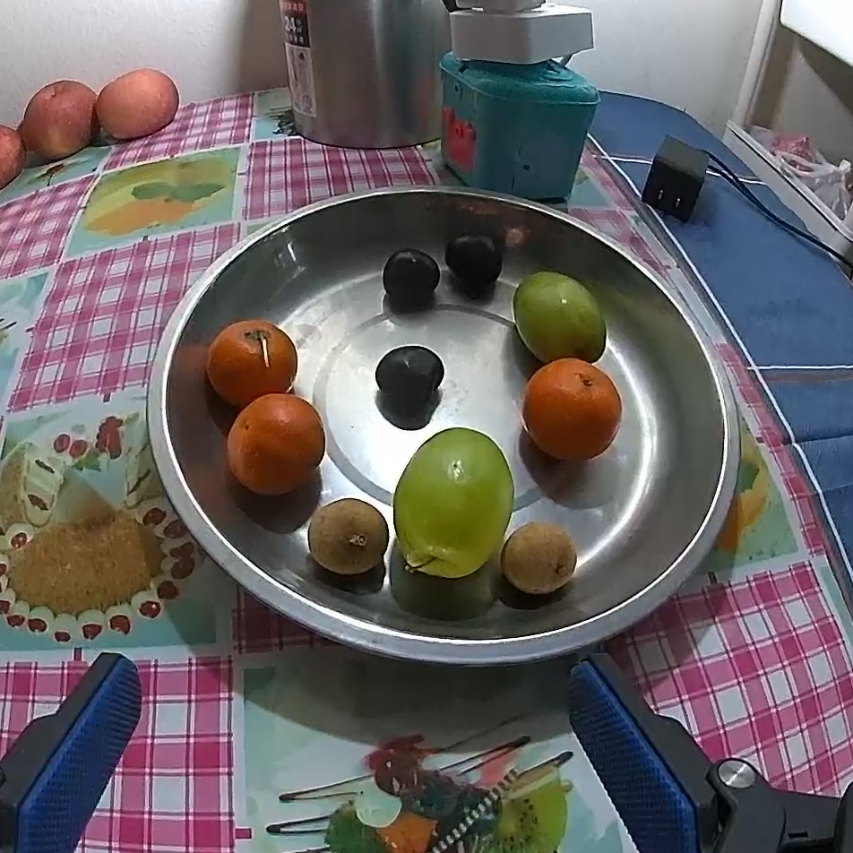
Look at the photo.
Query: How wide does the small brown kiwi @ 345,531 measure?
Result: approx. 1.0in
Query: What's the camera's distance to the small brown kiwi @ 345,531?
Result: approx. 6.9in
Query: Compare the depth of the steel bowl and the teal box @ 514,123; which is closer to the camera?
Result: the steel bowl
